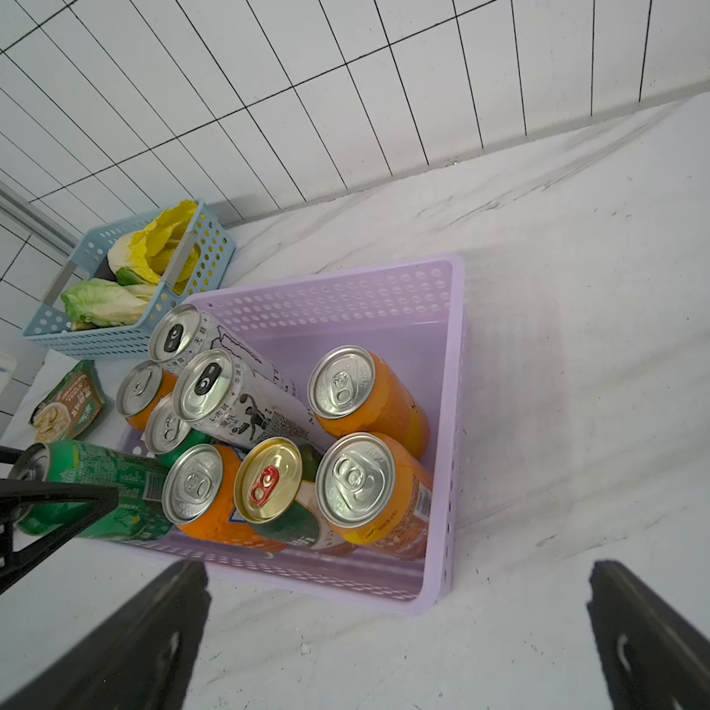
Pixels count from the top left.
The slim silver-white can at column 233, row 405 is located 0.221 metres from the end effector's fingertips.
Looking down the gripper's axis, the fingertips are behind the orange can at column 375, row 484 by 0.119 metres.
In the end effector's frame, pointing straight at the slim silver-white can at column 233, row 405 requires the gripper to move down.
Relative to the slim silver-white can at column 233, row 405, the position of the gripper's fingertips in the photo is lower.
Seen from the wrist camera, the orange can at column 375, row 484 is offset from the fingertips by 0.015 metres left.
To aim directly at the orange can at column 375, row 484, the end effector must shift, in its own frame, down.
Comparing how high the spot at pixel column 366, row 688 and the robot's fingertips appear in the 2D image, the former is lower.
